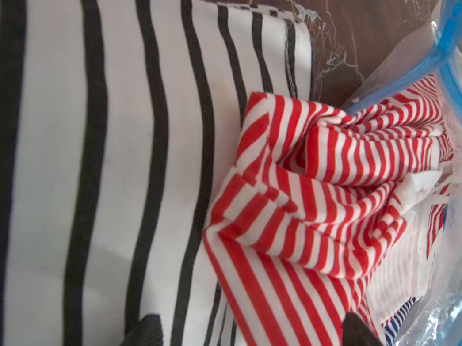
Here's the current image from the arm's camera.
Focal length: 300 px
how far in front of the tool tip is the black-and-white striped cloth at (56, 125), along the approach
Answer: 0.5 centimetres.
how much to nudge the hand left or right for the black-and-white striped cloth at (56, 125)
(A) 4.7 centimetres left
(B) 4.7 centimetres right
Answer: A
